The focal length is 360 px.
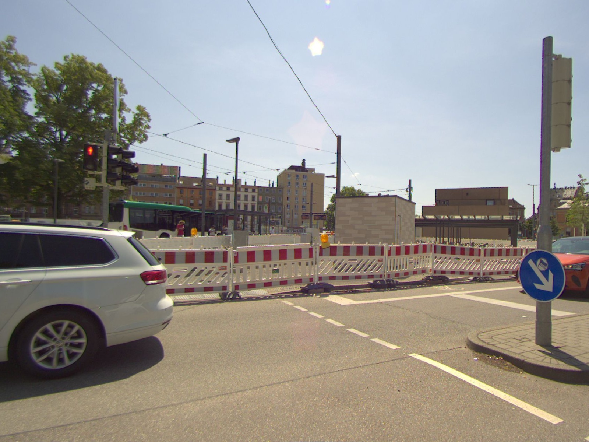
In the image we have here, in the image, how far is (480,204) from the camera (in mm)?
38373

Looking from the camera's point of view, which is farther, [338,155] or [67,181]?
[67,181]

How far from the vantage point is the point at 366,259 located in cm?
1513

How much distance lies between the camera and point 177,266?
4.28 meters

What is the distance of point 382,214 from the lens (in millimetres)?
14821

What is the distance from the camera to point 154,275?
13.4ft

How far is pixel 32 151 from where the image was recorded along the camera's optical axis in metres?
38.1

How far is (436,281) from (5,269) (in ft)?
33.0

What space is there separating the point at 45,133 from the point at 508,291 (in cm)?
5577

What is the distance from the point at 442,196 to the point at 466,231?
10.9m

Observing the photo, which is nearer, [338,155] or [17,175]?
[338,155]

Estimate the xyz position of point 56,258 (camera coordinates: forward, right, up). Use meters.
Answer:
(3.75, -2.33, -0.35)

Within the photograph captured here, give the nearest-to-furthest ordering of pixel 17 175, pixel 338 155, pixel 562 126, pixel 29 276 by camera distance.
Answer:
pixel 29 276 → pixel 562 126 → pixel 338 155 → pixel 17 175

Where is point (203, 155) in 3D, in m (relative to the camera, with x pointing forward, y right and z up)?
(29.34, -7.11, 4.96)

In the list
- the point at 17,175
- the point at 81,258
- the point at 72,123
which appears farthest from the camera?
the point at 72,123

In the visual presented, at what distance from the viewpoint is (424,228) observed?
41.4 metres

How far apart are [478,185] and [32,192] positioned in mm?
54403

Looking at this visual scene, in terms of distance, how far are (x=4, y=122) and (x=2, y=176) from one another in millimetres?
10344

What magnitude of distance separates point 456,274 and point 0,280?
13191 millimetres

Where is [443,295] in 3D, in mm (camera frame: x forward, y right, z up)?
(8387, 3561, -1695)

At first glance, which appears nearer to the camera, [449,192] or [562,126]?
[562,126]

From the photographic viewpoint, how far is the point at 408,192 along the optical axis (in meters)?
38.6

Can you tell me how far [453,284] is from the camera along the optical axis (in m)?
9.95
